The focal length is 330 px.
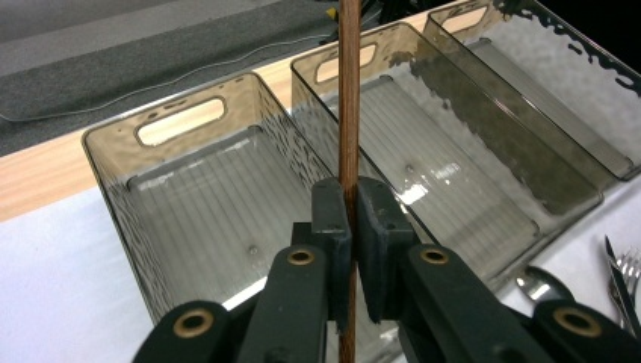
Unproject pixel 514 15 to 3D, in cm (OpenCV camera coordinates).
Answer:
(26.3, -22.5, 44.1)

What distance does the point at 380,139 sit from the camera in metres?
0.37

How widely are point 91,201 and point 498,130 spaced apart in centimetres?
40.6

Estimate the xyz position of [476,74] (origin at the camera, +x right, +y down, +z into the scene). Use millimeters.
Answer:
(168, -115, 351)

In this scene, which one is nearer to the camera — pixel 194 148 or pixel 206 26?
pixel 194 148

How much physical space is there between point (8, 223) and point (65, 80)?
4.026ft

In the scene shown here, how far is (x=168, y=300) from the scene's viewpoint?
262 millimetres

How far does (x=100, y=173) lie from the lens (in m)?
0.25

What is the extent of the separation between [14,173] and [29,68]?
1.27m

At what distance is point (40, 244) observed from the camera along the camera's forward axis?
0.933 feet

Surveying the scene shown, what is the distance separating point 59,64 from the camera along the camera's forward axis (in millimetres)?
1262

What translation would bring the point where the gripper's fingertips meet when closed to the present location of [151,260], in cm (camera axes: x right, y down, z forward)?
(-14.7, 5.7, 15.2)

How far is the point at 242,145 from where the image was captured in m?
0.35

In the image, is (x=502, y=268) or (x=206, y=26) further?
(x=206, y=26)

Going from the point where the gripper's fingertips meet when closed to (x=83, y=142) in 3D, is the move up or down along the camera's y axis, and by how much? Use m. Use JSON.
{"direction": "up", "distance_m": 0.038}

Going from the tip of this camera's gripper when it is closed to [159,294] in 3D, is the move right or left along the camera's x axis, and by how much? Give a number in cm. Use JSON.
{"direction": "left", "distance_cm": 12.9}

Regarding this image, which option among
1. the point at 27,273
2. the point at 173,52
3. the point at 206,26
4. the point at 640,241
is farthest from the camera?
the point at 206,26

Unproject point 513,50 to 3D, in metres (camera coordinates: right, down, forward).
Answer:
(0.273, -0.186, 0.461)

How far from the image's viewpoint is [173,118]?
0.983ft

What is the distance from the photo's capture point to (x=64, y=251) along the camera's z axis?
0.928 ft

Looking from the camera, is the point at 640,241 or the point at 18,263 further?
the point at 640,241

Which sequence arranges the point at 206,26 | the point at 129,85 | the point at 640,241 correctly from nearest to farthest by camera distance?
the point at 640,241
the point at 129,85
the point at 206,26

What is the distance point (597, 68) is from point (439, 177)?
0.782ft

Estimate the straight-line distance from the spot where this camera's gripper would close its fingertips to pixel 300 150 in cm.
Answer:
18.5

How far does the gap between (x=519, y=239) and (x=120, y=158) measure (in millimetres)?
391

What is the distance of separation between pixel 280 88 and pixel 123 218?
0.23 m

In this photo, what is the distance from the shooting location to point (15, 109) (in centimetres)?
114.5
